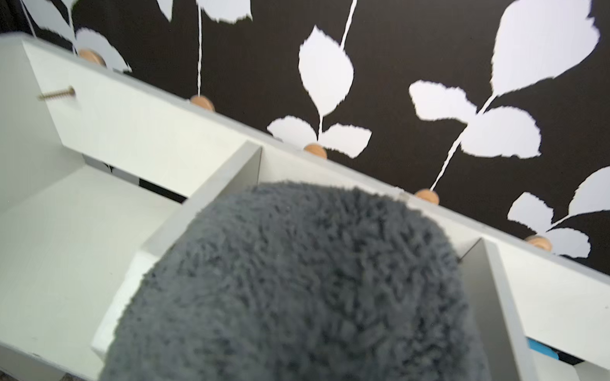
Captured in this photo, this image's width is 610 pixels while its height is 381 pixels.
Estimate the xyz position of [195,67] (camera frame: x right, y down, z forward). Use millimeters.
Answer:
(-162, -171, 418)

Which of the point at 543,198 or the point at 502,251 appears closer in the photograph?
the point at 502,251

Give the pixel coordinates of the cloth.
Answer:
(299,312)

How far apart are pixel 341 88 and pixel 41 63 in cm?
29.5

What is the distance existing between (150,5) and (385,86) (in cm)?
33.3

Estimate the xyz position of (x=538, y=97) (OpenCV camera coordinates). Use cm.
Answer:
(28.5, -10.5, 30.2)

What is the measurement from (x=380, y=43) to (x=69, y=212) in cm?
36.5

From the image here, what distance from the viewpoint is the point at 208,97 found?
44.2 centimetres

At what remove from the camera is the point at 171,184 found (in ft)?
0.811

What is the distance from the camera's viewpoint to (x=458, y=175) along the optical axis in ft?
1.276

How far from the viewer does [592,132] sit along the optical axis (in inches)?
11.99

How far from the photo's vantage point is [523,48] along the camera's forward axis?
283 millimetres

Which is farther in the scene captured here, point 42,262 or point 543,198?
point 543,198

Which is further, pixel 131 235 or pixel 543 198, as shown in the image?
pixel 543 198

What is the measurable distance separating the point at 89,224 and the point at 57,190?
5.1cm

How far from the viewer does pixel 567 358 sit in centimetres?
24.4

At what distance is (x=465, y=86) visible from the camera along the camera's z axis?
0.321 m

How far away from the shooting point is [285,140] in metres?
0.445
